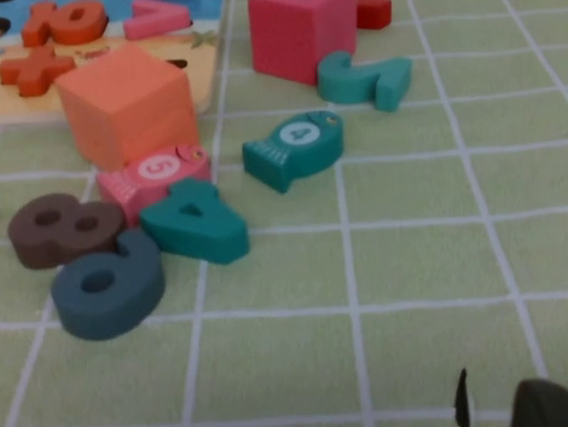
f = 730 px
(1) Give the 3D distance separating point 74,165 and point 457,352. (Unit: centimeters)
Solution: roughly 17.2 centimetres
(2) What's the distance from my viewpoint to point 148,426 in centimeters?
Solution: roughly 19.8 centimetres
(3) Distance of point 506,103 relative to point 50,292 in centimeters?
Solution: roughly 20.4 centimetres
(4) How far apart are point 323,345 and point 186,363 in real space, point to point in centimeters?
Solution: roughly 4.1 centimetres
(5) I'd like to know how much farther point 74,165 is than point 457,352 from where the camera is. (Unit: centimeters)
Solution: roughly 8.6 centimetres
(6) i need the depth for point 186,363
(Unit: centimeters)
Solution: roughly 21.5 centimetres
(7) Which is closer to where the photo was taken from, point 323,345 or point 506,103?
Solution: point 323,345
